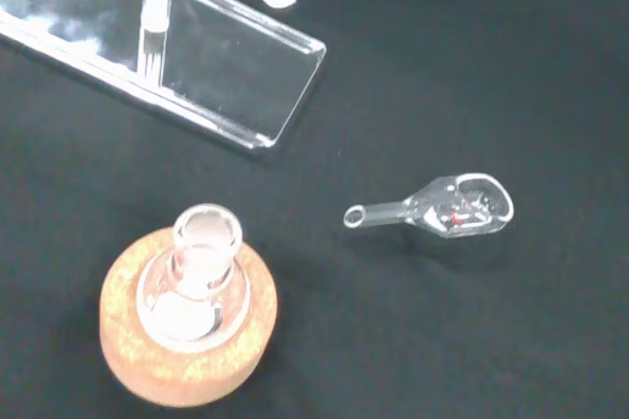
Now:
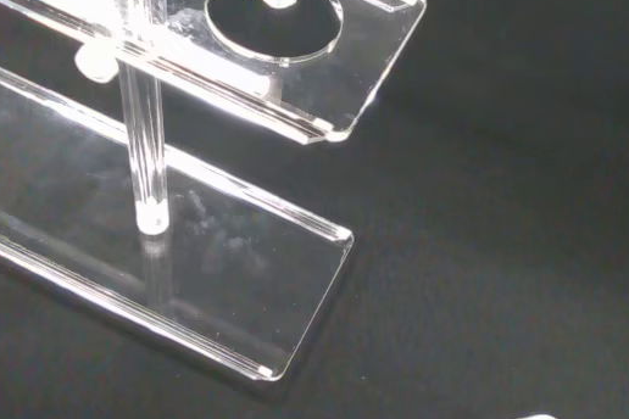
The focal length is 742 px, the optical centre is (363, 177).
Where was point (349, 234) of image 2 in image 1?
[321, 46]
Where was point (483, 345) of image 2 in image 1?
[434, 135]
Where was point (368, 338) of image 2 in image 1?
[341, 124]
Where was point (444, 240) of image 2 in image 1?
[400, 58]
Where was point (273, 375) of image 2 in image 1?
[267, 142]
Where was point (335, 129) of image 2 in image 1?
out of view
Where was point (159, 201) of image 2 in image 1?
out of view
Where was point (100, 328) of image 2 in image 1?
[115, 100]
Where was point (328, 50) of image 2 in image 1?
out of view
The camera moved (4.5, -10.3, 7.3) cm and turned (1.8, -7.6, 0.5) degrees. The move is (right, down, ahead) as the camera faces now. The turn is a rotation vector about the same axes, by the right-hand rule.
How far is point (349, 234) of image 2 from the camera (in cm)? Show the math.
In image 1: (321, 46)
Lens distortion: small
Corrected for the turn = (321, 46) rotated by (-1.8, 7.6, -0.5) degrees = (419, 70)
Disparity in y = 70 − 234 = -164 px
Pixels from centre = 70 − 177 = -107 px
Depth = (focal length × move down − pixels from centre × move ahead) / disparity = (742 × (-10.3) − (-107) × 7.3) / (-164) = (-7642.6 − (-781.1)) / (-164) = -6861.5 / (-164) = 41.8 cm
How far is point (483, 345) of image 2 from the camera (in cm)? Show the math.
In image 1: (434, 135)
Lens distortion: small
Corrected for the turn = (434, 135) rotated by (-1.8, 7.6, -0.5) degrees = (535, 157)
Disparity in y = 157 − 345 = -188 px
Pixels from centre = 157 − 177 = -20 px
Depth = (focal length × move down − pixels from centre × move ahead) / disparity = (742 × (-10.3) − (-20) × 7.3) / (-188) = (-7642.6 − (-146)) / (-188) = -7496.6 / (-188) = 39.9 cm
